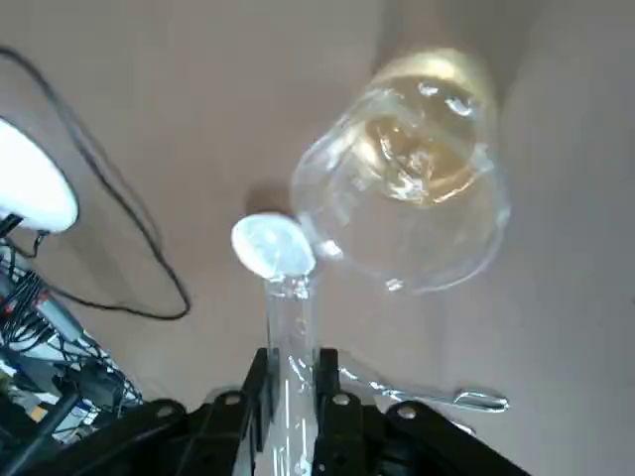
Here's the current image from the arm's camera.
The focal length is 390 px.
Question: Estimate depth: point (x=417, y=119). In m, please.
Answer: The camera is 0.121 metres from point (x=417, y=119).

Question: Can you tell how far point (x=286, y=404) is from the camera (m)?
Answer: Approximately 0.145 metres.

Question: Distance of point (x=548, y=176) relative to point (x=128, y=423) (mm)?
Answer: 224 millimetres or so.

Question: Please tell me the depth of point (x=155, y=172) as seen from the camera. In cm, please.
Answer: That's 31.9 centimetres.

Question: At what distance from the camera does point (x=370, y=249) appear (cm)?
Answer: 17.5 centimetres.

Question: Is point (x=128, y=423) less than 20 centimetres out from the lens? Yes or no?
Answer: Yes.

